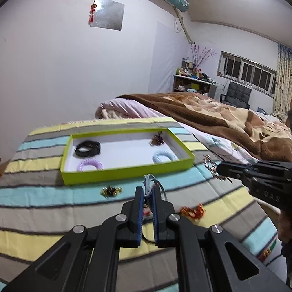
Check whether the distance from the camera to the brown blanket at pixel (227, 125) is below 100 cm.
Yes.
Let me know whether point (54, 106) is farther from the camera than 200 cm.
No.
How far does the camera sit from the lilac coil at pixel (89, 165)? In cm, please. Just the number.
27.8
